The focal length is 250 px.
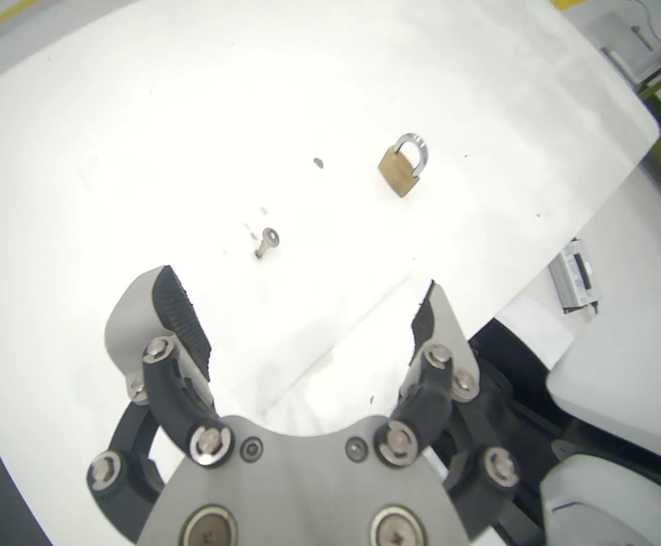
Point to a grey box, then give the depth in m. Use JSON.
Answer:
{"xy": [573, 278], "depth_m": 0.799}

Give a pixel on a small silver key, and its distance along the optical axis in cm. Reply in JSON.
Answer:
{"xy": [268, 242], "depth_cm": 23.8}

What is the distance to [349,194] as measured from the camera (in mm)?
265

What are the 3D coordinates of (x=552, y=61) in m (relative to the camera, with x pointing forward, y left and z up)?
(0.339, -0.377, 0.337)

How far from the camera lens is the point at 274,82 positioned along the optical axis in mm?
281

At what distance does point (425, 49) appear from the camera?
1.027ft

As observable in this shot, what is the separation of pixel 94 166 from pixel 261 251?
201mm

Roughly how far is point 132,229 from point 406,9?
467 millimetres

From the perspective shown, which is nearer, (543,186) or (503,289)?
(503,289)

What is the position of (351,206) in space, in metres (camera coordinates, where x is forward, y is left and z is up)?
(0.263, -0.041, 0.074)

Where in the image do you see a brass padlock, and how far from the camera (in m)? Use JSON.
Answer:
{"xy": [400, 170], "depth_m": 0.244}

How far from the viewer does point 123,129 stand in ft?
0.836

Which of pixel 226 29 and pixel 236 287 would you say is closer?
pixel 236 287

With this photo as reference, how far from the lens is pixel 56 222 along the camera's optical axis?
23.2cm

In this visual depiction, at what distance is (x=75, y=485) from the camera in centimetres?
19.8

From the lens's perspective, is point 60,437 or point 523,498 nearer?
point 60,437

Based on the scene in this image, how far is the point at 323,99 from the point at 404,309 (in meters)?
0.257

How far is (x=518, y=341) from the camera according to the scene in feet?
1.637

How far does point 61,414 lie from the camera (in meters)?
0.206

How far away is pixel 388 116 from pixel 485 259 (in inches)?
7.92
